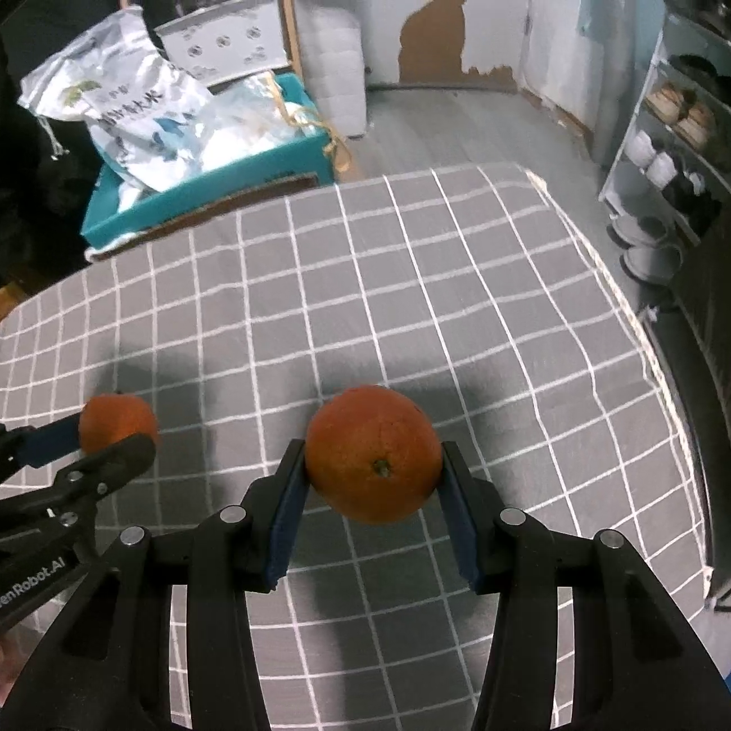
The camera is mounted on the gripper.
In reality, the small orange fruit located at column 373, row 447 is 0.039 m wide.
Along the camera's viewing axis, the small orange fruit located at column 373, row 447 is 0.092 m out.
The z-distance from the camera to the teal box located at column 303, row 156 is 0.359 m.
